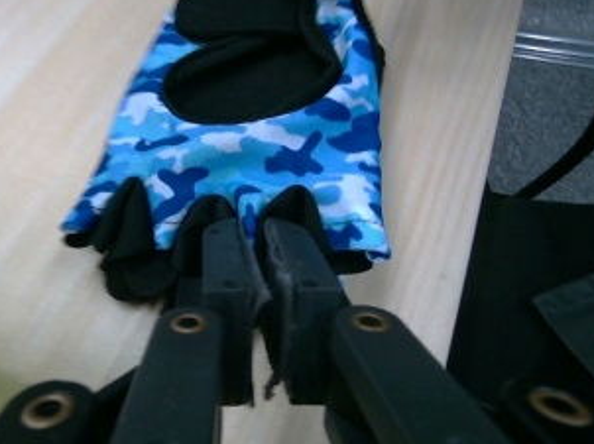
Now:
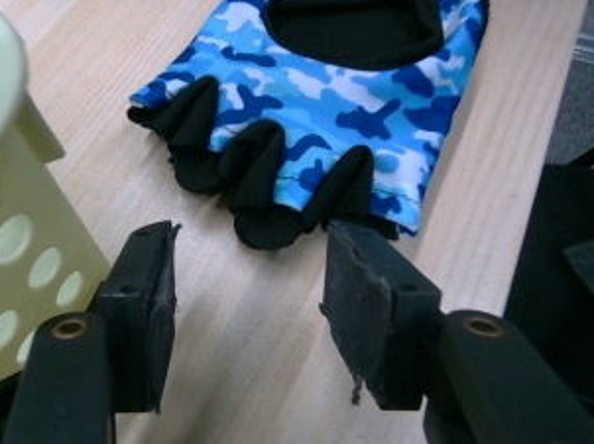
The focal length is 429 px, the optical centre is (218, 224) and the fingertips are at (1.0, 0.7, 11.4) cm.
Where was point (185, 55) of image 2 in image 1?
[102, 165]
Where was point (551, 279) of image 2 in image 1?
[524, 332]
